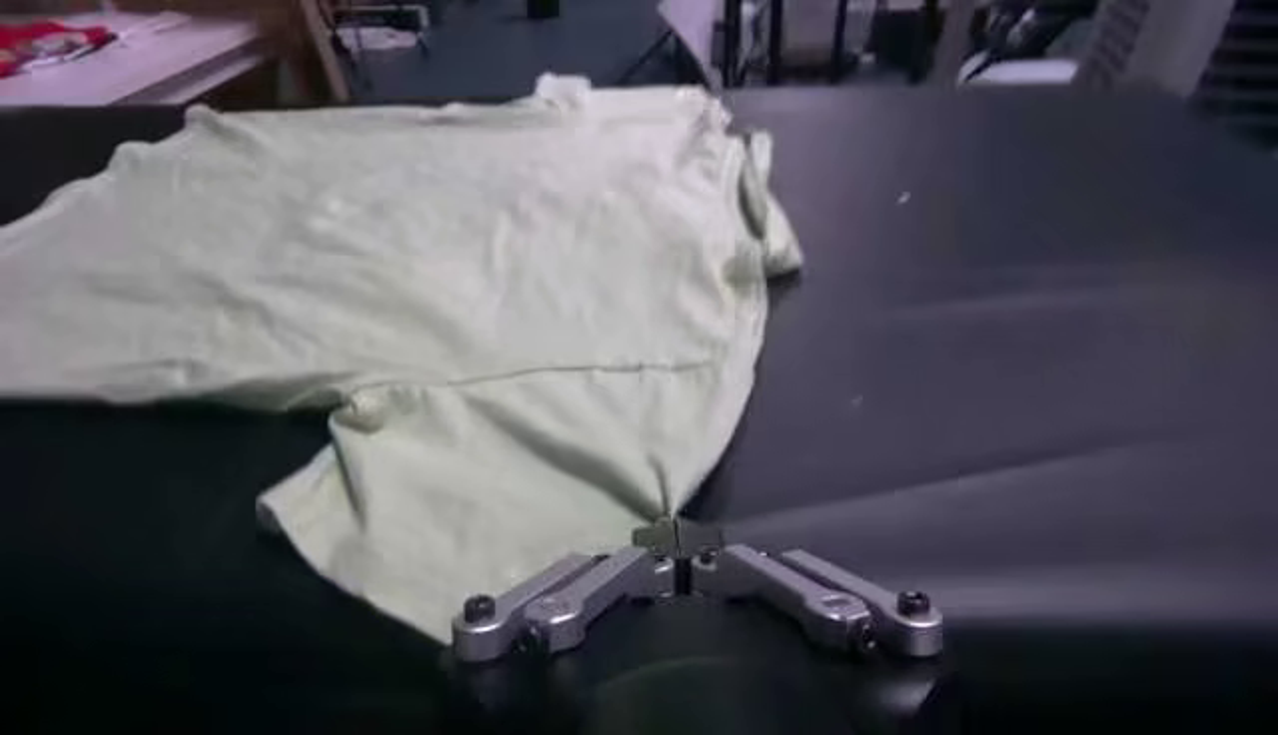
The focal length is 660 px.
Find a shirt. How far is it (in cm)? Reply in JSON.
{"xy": [462, 282], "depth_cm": 39.5}
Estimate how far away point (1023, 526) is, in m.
0.249
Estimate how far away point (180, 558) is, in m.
0.260
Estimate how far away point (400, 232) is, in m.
0.449
